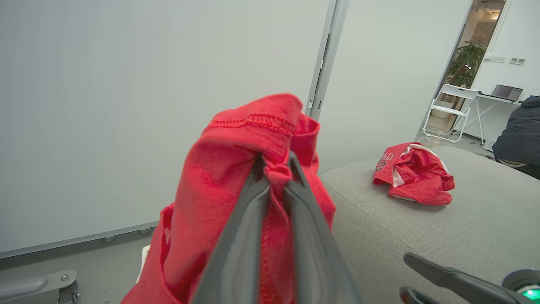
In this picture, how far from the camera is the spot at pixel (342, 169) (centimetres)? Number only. 62.3
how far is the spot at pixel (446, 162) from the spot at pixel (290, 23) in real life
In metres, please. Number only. 0.750
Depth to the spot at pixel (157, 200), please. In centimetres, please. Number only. 62.0
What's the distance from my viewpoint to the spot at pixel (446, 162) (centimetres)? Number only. 75.2
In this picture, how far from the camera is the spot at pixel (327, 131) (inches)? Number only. 35.4
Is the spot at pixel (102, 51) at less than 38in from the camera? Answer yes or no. yes
